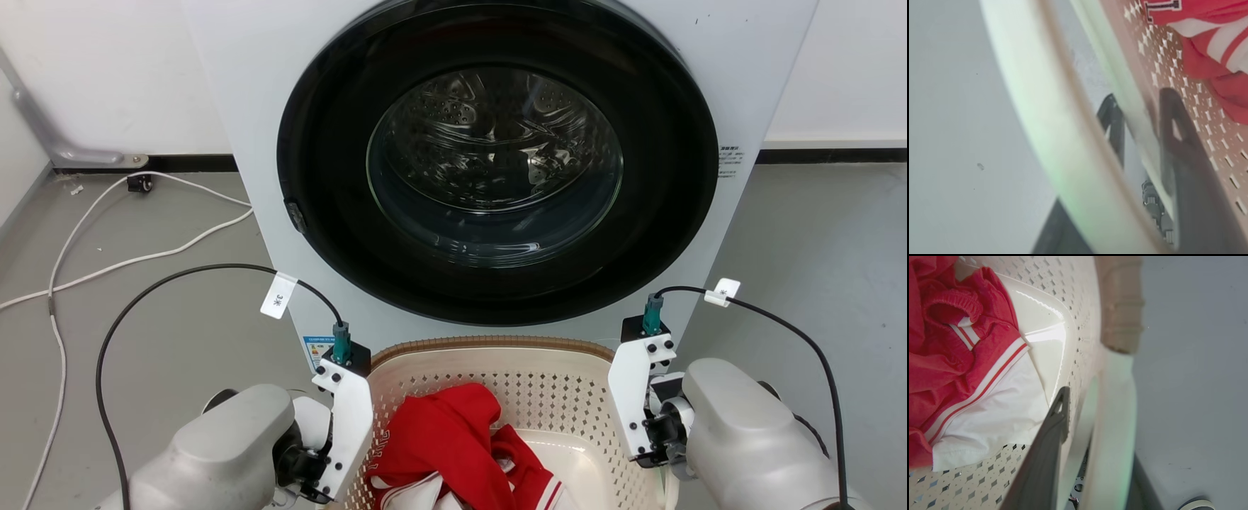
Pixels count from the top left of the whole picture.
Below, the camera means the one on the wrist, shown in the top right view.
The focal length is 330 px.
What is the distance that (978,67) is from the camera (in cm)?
54.4

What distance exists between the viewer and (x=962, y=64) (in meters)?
0.549

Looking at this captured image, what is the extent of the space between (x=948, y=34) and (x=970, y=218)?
11.98 inches

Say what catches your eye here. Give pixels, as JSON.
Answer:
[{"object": "white side handle", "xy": [1018, 49]}]

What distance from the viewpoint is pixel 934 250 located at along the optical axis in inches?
25.62

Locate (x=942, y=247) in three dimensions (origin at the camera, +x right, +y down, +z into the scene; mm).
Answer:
(-223, 200, 643)

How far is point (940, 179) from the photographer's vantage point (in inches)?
24.52

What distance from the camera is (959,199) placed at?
62.4cm

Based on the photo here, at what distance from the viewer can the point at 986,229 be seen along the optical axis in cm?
61.1

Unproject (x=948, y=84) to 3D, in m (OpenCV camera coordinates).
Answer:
(-0.201, -0.069, 0.567)

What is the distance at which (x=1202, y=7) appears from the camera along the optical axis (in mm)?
127

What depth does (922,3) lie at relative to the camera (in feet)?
1.741
